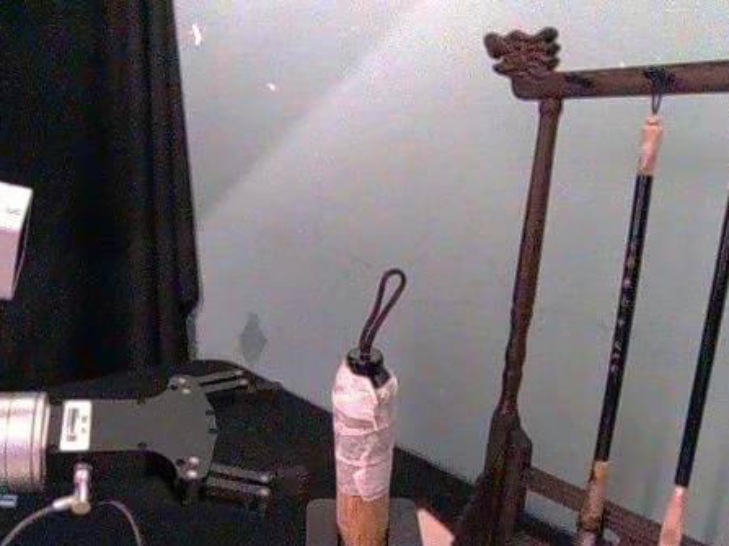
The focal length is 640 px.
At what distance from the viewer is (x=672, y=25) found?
0.44 metres

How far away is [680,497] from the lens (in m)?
0.32

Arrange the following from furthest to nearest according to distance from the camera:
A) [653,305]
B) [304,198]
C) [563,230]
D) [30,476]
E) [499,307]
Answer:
[304,198] → [499,307] → [563,230] → [653,305] → [30,476]

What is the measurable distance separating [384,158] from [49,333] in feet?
1.82

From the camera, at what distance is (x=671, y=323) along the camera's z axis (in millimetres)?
456

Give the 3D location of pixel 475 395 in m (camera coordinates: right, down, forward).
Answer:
(0.102, 0.113, 0.591)

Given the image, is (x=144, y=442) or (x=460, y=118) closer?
(x=144, y=442)

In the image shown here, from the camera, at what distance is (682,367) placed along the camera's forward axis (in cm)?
45.3

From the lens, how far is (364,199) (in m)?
0.68

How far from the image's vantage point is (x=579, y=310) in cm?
50.8

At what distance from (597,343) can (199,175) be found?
0.63 m

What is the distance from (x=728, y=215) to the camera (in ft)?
0.99

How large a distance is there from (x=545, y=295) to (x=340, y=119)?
11.75 inches

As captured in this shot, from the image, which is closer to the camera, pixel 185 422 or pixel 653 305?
pixel 185 422

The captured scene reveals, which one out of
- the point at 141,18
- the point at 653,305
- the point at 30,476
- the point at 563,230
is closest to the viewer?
the point at 30,476

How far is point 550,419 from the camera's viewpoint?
536mm

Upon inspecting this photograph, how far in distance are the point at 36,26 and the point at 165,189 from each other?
0.859 ft

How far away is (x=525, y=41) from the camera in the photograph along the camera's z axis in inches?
14.98

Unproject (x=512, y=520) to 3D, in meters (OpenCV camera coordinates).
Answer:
(0.095, 0.159, 0.405)

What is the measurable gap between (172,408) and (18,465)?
0.09 metres

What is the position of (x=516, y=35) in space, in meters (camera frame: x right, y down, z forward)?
(0.088, -0.138, 0.386)

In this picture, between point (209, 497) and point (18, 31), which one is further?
point (18, 31)

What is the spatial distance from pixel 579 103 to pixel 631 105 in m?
0.04
